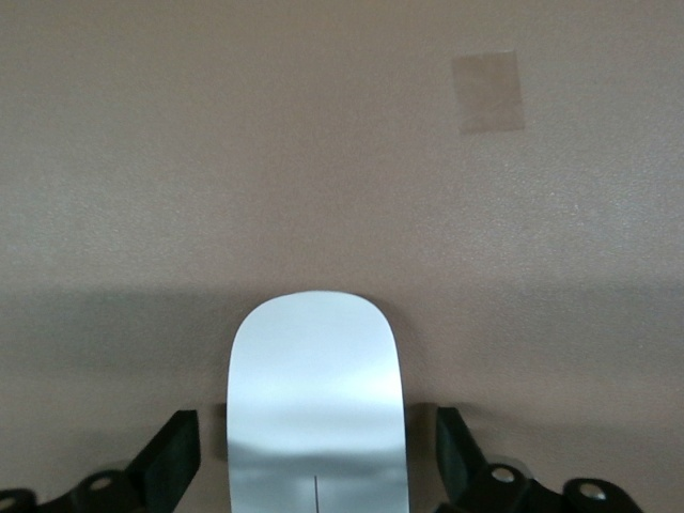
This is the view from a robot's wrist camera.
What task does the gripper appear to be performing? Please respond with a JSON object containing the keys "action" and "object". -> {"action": "positioning to grasp", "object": "white computer mouse"}
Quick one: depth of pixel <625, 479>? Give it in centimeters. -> Around 14.5 cm.
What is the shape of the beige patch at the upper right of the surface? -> The beige patch is roughly rectangular.
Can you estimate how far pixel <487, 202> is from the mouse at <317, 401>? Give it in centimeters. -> I'd say 9.2 cm.
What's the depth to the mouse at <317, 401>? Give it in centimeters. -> The camera is 13.6 cm from the mouse at <317, 401>.
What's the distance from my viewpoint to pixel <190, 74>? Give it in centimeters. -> I'd estimate 15.5 cm.
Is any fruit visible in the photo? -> No, there is no fruit visible in the photo.
